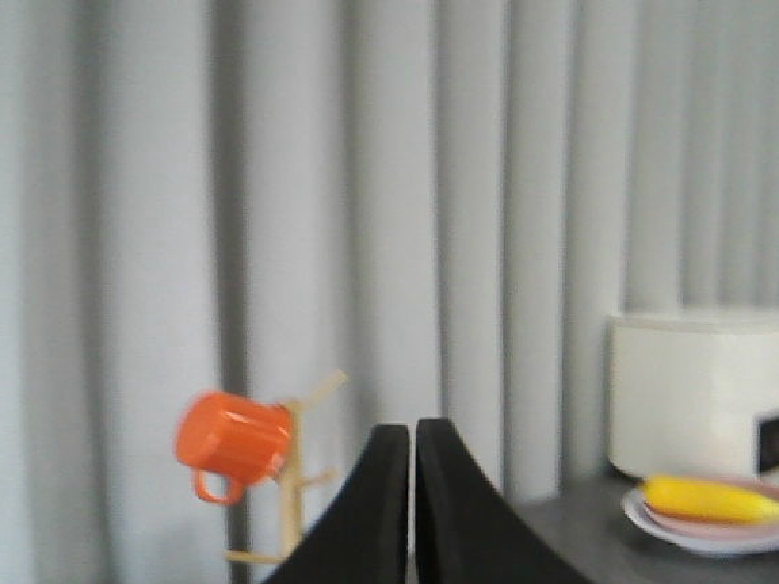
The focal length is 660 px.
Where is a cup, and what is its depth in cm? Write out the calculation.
Position in the image: (232, 436)
Endpoints: (178, 437), (282, 462)
Size in the image = √((282 - 178)² + (462 - 437)²) = 107 px
Real size ≈ 8.6 cm
Depth = focal length · real size / size in the image = 660 · 8.6 / 107 = 53.0 cm
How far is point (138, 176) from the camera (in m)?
0.629
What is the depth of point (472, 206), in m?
0.852
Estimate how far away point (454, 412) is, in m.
0.897
